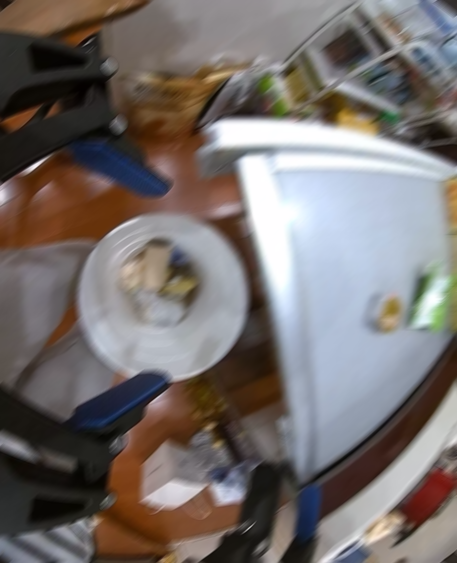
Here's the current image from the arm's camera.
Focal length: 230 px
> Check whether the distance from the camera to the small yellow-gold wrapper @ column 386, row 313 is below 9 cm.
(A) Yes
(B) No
B
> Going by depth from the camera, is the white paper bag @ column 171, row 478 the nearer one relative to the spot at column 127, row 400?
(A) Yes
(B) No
B
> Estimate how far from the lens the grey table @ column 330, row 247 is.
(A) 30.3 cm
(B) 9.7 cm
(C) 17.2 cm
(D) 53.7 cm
C
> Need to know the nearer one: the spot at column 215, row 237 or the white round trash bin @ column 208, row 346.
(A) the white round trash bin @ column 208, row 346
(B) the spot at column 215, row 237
B
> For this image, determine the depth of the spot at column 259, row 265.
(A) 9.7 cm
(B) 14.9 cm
B
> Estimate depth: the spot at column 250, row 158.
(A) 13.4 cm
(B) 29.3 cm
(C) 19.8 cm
A
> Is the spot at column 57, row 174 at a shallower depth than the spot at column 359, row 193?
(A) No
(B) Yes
A
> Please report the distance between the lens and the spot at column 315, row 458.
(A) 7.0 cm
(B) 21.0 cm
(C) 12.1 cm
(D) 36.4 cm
B
